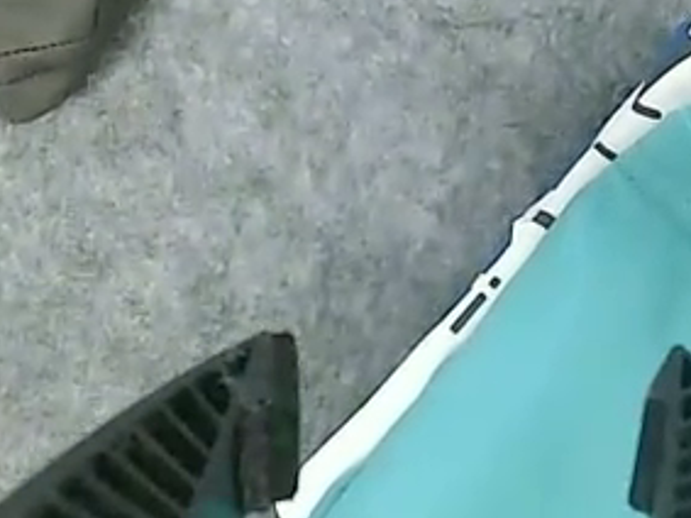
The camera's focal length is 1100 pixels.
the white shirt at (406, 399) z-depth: 0.267 meters
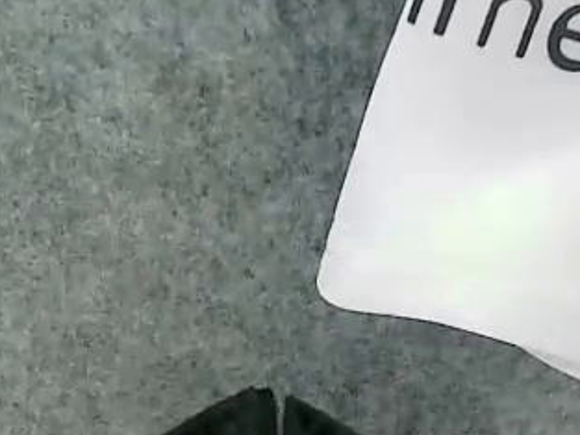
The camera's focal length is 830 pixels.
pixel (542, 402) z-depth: 0.233 meters
